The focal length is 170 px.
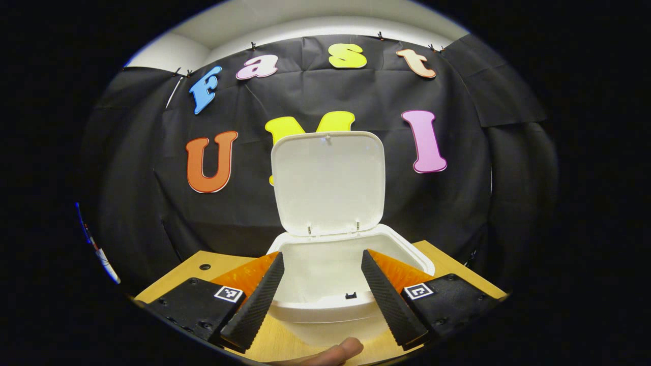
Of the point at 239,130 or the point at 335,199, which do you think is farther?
the point at 239,130

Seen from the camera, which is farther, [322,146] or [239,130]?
[239,130]

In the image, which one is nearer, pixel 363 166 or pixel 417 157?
pixel 363 166

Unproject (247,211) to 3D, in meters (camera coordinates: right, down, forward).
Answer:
(-0.280, 0.098, 0.551)

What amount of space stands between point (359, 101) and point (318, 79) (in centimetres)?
21.6

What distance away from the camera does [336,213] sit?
25.7 centimetres

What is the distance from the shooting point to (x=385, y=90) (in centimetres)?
55.6

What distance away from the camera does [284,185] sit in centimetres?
24.4

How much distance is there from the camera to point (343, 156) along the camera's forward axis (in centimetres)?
23.8

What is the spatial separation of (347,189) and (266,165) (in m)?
0.402

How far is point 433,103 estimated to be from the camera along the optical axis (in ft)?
1.710

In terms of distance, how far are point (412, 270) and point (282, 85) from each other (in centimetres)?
75.6

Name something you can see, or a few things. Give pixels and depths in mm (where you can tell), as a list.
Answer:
- bin (325, 304)
- lid (327, 183): 246 mm

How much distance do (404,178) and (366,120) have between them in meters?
0.285

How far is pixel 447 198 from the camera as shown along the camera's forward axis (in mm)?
531

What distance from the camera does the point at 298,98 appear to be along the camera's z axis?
54.8 cm

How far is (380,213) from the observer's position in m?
0.257

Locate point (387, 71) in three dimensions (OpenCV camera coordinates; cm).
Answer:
(31.7, -65.0, 55.7)
